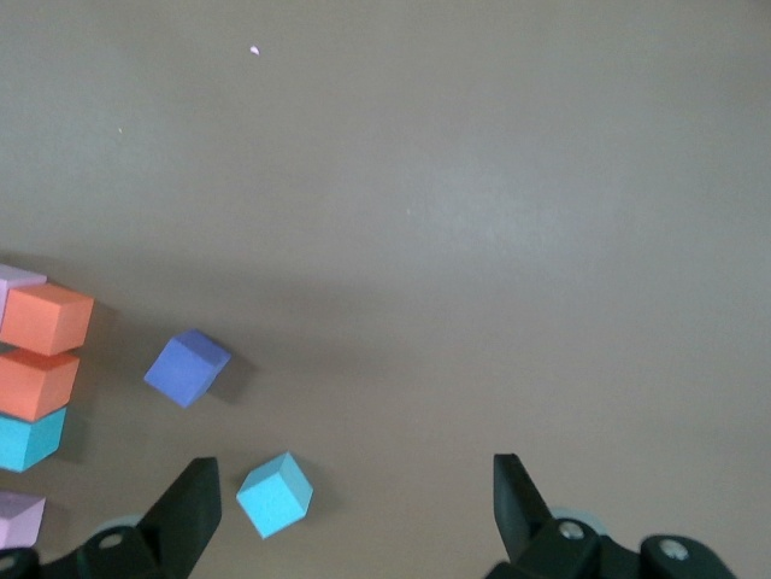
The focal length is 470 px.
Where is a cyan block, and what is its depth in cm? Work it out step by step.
Location: (274, 495)
Opposite edges: (247, 513), (305, 477)
Span in pixels = √((305 − 247)² + (513 − 477)²) = 68 px
True span ≈ 7.8 cm
Distance from the camera = focal length × true span ÷ span in pixels = 470 × 7.8 ÷ 68 = 53.9 cm
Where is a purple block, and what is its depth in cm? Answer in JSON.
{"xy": [19, 509], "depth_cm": 57.1}
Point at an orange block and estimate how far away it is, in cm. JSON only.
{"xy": [46, 319], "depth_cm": 51.3}
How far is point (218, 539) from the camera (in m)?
0.603
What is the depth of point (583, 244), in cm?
55.4
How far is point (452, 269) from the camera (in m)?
0.560
